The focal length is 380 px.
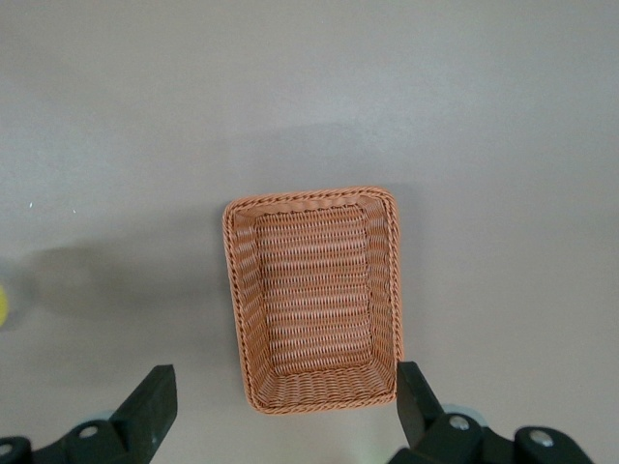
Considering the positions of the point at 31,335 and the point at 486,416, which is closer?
the point at 31,335

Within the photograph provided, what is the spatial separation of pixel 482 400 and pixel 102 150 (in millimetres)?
735

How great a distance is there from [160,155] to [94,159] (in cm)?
9.9

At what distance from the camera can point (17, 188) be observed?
0.559m

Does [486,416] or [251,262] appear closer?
[251,262]

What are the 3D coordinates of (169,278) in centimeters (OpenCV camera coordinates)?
(-22.4, 7.1, 58.8)

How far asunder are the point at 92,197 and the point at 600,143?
0.768 m

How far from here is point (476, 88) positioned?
53.8 centimetres

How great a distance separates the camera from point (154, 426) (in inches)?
5.01

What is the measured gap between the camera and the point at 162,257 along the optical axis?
1.908 feet

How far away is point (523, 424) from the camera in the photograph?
2.126 ft

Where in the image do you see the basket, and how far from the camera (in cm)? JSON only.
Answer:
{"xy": [313, 296], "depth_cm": 59.2}

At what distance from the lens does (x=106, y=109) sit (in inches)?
21.19

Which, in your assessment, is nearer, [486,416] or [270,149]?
[270,149]

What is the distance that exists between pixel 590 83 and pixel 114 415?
68.5cm

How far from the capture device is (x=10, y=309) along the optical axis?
59.1 cm

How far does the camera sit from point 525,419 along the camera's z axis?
0.646 meters

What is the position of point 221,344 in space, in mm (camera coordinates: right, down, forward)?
(-147, 181, 609)
